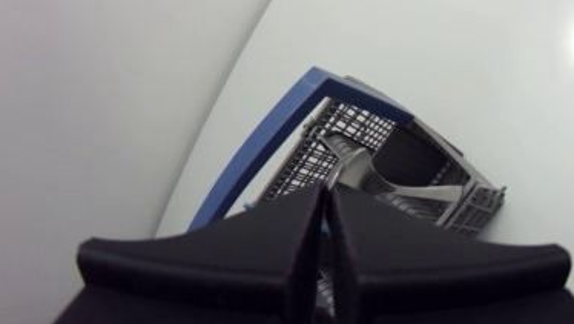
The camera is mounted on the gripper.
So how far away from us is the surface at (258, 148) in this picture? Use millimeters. It's about 192 millimeters away.
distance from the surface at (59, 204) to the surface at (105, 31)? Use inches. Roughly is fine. About 15 inches apart.
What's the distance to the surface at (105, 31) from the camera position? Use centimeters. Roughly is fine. The surface at (105, 31) sits about 53 centimeters away.
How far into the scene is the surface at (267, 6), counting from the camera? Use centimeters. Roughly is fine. I'd estimate 67 centimeters.
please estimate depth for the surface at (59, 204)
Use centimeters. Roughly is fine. Maybe 62 centimeters.
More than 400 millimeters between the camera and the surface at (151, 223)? Yes
